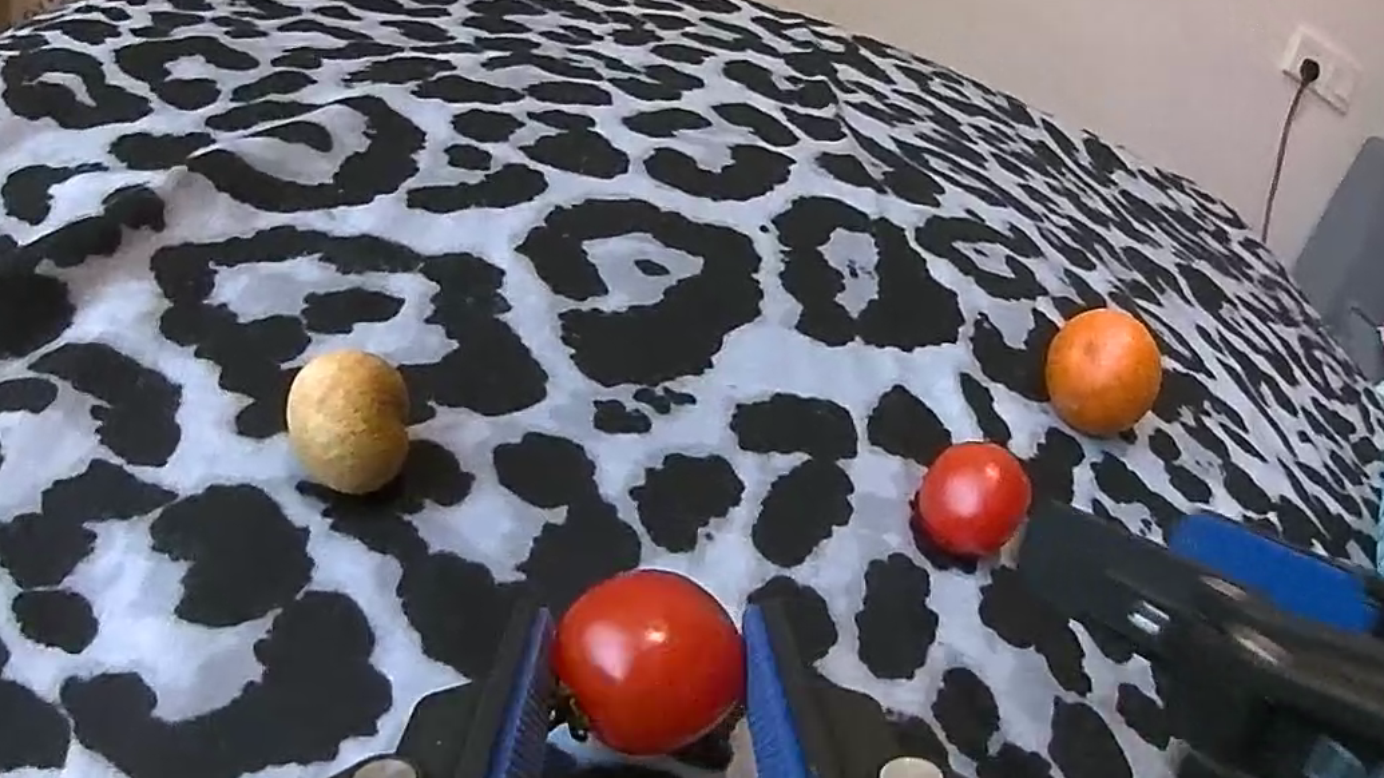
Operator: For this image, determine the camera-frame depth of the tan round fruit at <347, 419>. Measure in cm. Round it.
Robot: 15 cm
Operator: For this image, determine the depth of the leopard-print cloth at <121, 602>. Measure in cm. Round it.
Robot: 12 cm
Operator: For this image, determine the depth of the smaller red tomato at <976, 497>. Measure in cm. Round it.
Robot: 18 cm
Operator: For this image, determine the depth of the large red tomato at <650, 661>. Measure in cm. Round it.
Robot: 11 cm
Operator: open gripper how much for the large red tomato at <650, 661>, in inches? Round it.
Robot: 1 in
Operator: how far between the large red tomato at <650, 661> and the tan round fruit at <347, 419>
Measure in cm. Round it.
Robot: 7 cm
